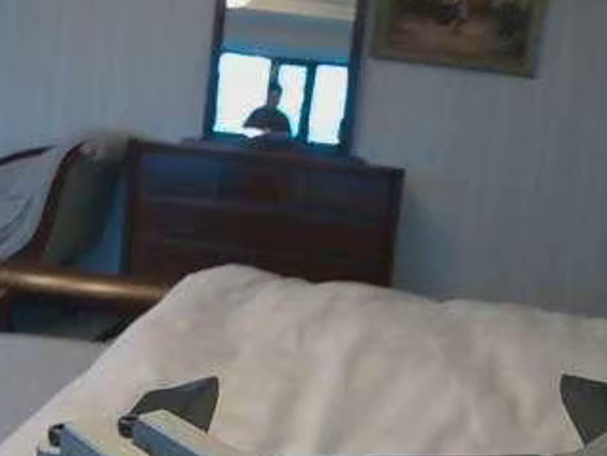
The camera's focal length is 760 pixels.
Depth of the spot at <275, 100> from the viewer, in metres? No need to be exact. about 3.62 metres
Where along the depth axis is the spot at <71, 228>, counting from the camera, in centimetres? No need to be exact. about 314 centimetres
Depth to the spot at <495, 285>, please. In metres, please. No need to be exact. about 3.69 metres
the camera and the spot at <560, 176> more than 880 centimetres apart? no
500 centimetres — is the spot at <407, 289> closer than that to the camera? yes
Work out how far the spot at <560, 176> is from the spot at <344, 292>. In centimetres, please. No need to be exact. about 242 centimetres
